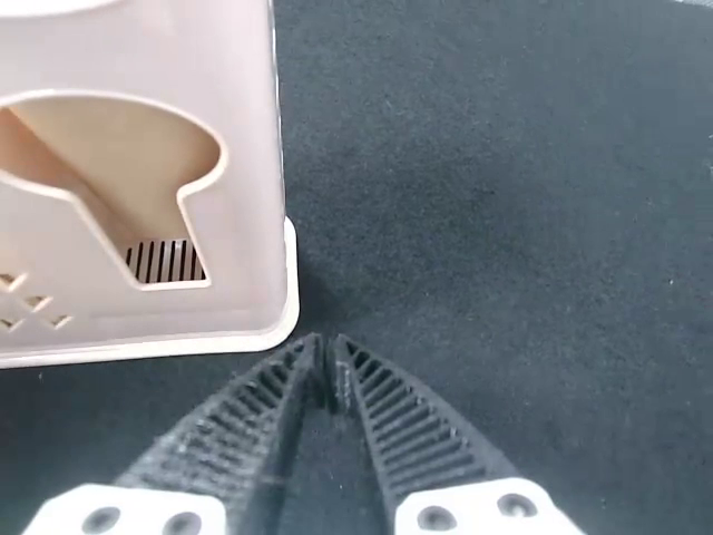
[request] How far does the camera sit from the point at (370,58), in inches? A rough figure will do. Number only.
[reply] 11
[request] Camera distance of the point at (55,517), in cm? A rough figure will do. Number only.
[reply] 8
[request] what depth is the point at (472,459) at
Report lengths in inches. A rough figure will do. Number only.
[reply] 4
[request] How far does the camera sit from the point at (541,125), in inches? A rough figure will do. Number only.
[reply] 10
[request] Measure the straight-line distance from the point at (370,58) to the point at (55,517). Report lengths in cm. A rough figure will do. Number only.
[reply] 26
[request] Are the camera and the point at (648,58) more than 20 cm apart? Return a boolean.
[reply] True
